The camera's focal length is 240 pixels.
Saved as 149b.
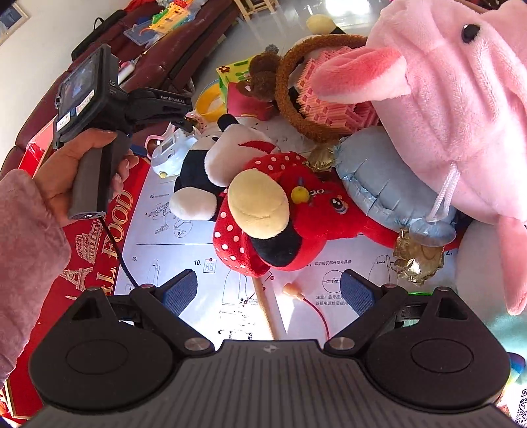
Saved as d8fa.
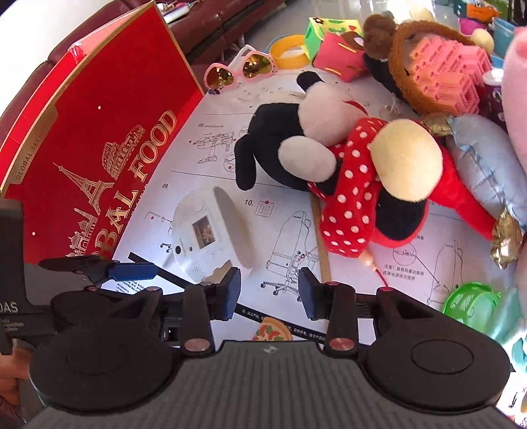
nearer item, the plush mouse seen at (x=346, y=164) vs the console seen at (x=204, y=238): the plush mouse
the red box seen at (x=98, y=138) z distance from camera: 24.2cm
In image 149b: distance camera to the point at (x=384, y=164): 13.8cm
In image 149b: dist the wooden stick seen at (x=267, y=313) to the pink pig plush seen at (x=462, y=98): 22.3cm
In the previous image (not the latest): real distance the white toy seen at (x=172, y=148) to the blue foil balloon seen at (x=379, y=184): 31.4cm
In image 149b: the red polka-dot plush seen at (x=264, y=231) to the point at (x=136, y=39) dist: 229.5cm
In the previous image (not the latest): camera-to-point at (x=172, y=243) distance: 31.7cm
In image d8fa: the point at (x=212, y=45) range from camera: 118.4cm
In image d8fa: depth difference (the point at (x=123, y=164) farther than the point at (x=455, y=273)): 12.8cm
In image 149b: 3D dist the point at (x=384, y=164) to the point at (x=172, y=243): 28.0cm
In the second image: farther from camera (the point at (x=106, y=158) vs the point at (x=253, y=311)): the point at (x=106, y=158)
